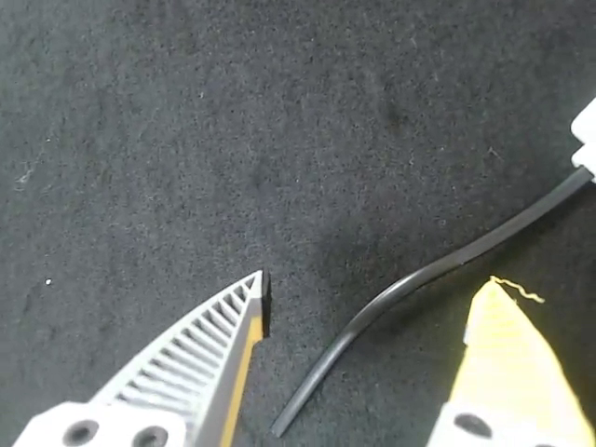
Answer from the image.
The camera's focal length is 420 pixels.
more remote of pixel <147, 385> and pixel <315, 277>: pixel <315, 277>
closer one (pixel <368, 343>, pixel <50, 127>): pixel <368, 343>
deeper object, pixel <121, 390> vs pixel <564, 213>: pixel <564, 213>
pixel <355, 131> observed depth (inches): 6.0
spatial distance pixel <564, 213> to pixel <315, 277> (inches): 3.2
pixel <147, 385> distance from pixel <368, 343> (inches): 3.2
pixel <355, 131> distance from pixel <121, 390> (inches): 4.4
